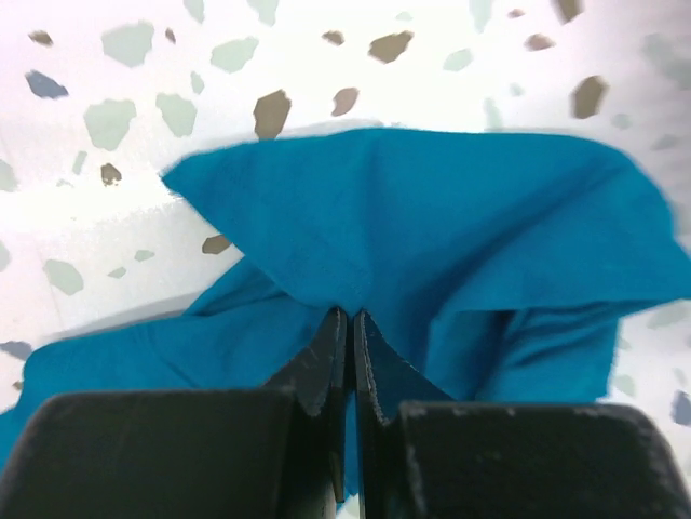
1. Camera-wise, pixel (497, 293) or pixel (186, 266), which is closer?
pixel (497, 293)
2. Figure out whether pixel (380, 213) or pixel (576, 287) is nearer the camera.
pixel (576, 287)
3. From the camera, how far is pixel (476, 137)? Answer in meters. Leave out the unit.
0.183
